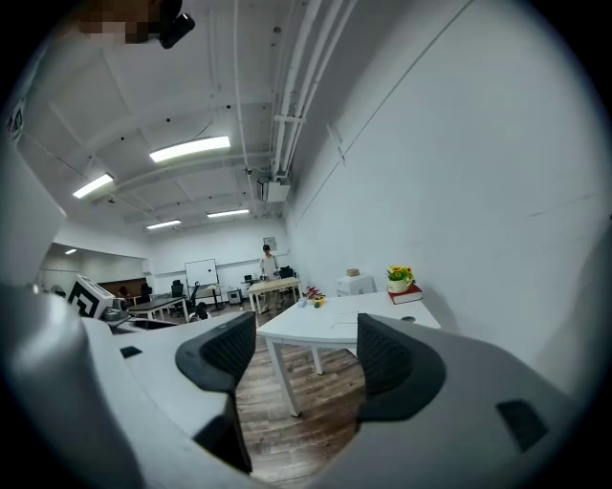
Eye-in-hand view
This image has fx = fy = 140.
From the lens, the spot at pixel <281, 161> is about 8.0 ft away.
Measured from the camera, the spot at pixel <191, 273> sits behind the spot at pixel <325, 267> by 6.4 ft.
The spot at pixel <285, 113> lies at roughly 4.4 ft from the camera.
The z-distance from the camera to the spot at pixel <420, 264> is 2.7 ft.
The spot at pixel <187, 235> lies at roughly 15.6 ft from the camera.
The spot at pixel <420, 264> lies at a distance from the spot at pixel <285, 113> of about 6.6 ft.
